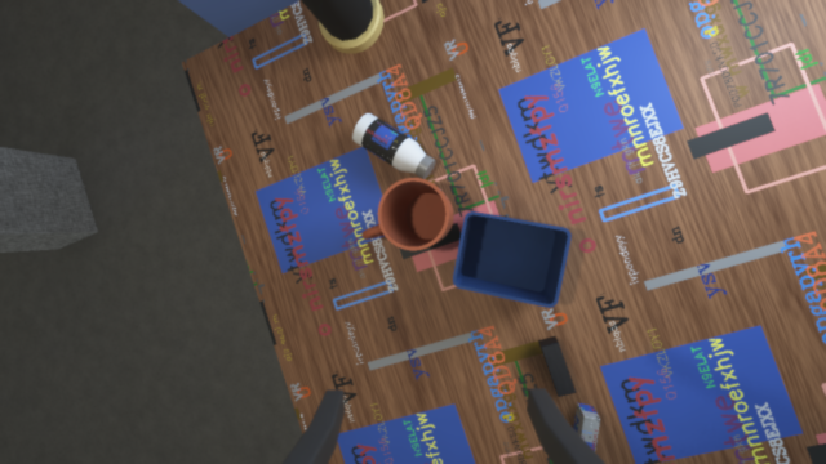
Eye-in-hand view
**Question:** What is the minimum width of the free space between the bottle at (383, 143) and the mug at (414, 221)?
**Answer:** 1.1 centimeters

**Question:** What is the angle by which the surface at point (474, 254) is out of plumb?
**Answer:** 90 deg

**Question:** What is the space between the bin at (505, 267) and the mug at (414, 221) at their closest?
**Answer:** 1.4 centimeters

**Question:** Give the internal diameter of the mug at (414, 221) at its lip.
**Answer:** 7.2 centimeters

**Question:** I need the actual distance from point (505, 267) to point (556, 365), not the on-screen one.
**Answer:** 13.3 centimeters

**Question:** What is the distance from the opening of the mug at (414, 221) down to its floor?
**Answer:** 10.5 centimeters

